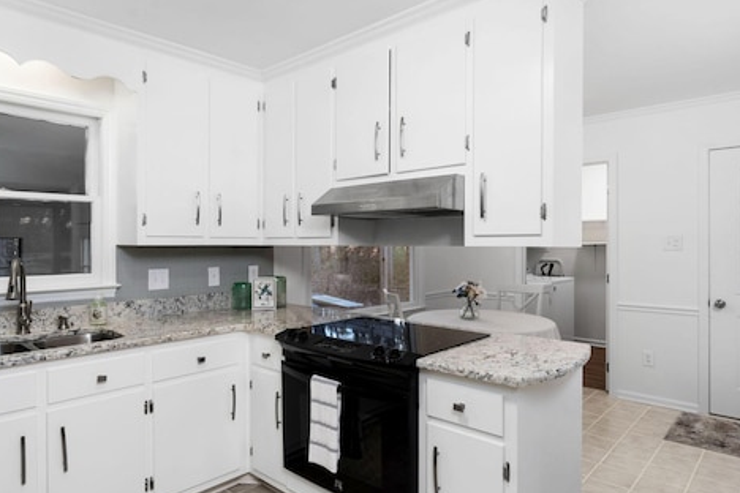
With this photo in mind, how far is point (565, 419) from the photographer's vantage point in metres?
1.92

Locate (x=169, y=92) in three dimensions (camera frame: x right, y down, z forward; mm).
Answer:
(-1137, -869, 2724)

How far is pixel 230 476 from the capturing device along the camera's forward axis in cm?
254

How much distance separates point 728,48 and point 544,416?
8.33 ft

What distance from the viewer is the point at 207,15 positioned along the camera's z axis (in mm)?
2374

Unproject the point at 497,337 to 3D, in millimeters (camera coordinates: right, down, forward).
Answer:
(585, 427, 2298)

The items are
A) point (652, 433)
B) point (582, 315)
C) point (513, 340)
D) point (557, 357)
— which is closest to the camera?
point (557, 357)

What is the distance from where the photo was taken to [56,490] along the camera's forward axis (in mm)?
1892

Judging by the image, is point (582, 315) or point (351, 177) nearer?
point (351, 177)

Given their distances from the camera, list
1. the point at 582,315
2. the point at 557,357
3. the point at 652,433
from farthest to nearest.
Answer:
the point at 582,315, the point at 652,433, the point at 557,357

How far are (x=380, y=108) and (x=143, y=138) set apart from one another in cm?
130

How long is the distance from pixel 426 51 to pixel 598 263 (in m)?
4.78

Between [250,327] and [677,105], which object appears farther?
[677,105]

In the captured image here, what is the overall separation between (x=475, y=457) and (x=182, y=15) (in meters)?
2.36

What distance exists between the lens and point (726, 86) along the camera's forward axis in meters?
3.69

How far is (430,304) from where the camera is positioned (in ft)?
12.6

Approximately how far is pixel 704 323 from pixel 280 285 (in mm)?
3309

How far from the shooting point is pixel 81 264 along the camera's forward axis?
8.79ft

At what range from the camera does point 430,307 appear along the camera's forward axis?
3.84 metres

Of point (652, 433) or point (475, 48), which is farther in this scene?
point (652, 433)

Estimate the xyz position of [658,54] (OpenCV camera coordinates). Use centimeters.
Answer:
(167, -112, 303)

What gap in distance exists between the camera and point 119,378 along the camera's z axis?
2103 mm

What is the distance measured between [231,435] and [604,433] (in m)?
2.64
